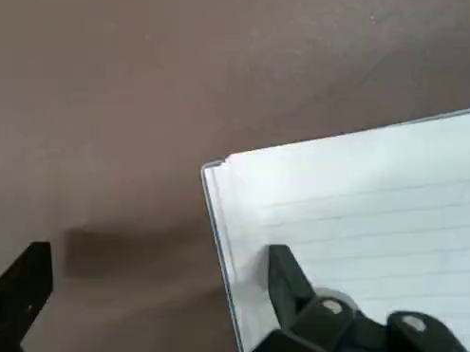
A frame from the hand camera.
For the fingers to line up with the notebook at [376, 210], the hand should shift 8.3 cm right.
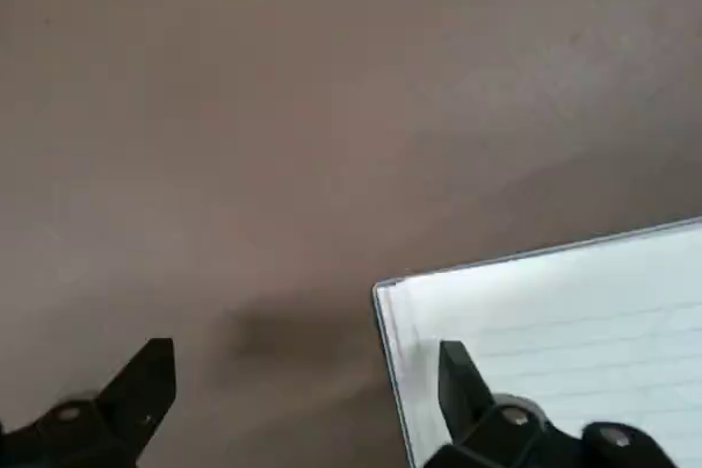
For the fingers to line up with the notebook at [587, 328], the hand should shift 9.7 cm right.
